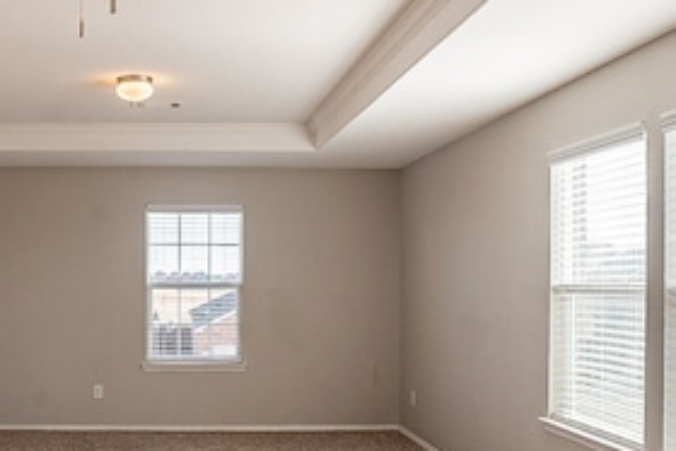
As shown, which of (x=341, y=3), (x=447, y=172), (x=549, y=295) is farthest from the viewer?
(x=447, y=172)

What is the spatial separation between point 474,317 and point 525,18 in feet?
9.82

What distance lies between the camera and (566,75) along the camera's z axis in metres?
4.44

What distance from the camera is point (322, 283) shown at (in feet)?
25.5

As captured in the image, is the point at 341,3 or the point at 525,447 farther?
the point at 525,447

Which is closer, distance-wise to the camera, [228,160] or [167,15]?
[167,15]

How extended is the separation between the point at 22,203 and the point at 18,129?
101 cm

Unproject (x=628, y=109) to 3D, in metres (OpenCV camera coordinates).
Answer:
(1.19, -0.49, 4.07)

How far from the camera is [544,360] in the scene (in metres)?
4.91

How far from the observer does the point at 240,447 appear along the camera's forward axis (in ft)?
22.2

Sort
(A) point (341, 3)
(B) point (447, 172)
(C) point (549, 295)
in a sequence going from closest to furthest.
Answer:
(A) point (341, 3)
(C) point (549, 295)
(B) point (447, 172)

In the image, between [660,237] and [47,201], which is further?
[47,201]

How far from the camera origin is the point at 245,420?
7577 millimetres

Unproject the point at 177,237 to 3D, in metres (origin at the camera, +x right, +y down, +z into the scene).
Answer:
(-1.37, 0.10, 7.60)

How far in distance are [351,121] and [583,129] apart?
4.82ft

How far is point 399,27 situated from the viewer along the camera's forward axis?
4111 millimetres

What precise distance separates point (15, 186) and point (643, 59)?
5.17 metres

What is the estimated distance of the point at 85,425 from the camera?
7299 mm

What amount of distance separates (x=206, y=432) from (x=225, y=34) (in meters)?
4.07

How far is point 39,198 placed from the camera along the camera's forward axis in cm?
734

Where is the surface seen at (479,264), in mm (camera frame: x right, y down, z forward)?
(866, 245, 5974)

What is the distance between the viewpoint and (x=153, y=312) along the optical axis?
7.52 metres

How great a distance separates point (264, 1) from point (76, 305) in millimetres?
4370
